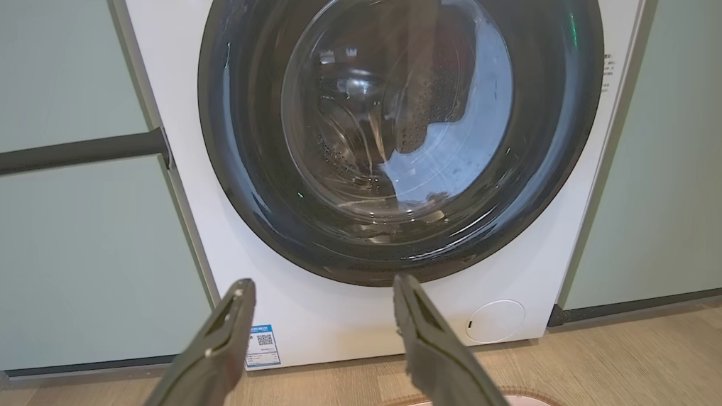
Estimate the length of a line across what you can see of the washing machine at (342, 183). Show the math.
Physical span ≈ 61.4 cm
Edges: (174, 183), (592, 183)
Span in pixels = 592 − 174 = 418 px
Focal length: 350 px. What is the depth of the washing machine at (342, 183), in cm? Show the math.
Distance = focal length × physical span ÷ span in pixels = 350 × 61.4 ÷ 418 = 51.4 cm
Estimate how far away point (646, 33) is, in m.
0.429
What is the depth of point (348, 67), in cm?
43.5
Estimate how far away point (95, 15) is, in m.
0.371
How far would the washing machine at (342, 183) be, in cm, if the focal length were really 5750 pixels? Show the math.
Distance = focal length × physical span ÷ span in pixels = 5750 × 61.4 ÷ 418 = 844.6 cm
